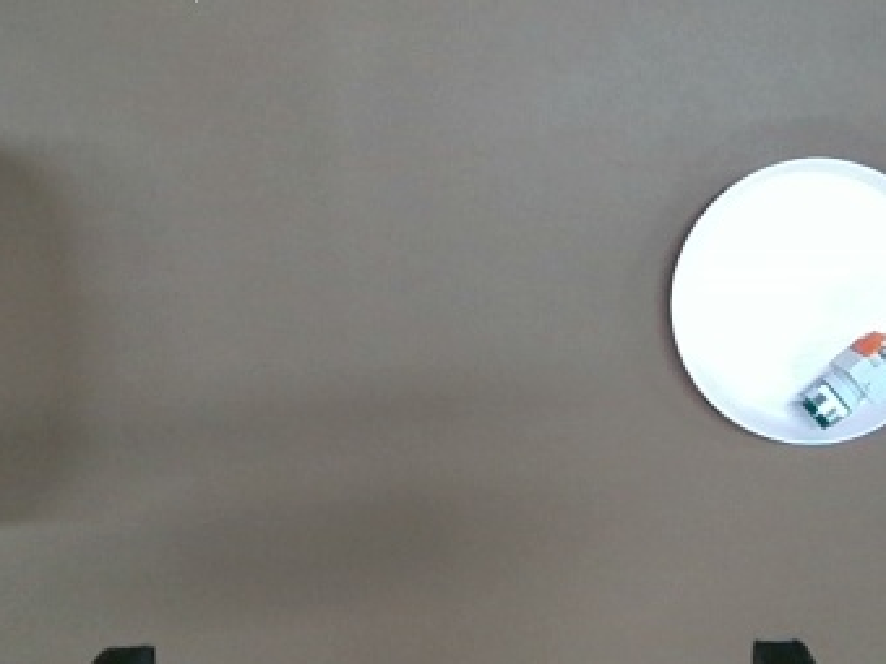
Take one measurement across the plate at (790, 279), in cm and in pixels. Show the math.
Actual size ≈ 18.6 cm
Edges: (814, 160), (814, 446)
Size in pixels = 446 - 160 = 286 px
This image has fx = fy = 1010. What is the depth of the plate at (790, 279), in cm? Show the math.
Depth = focal length × actual size / size in pixels = 1010 × 18.6 / 286 = 65.7 cm
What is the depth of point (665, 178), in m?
0.66
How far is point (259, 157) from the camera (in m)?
0.66
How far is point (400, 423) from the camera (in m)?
0.67
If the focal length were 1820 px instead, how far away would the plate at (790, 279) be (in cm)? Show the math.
Depth = focal length × actual size / size in pixels = 1820 × 18.6 / 286 = 118.4 cm
